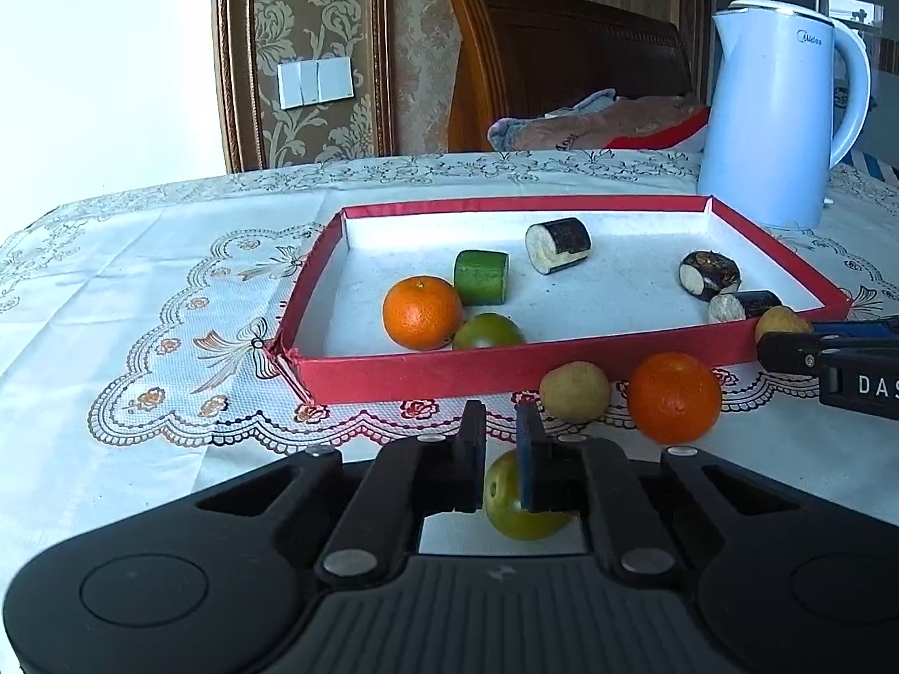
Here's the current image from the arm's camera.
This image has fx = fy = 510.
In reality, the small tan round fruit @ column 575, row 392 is 3.2 cm wide.
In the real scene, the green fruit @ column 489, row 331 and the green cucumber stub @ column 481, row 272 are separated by 6.9 cm, point to point.
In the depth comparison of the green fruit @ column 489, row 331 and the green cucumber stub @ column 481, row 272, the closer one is the green fruit.
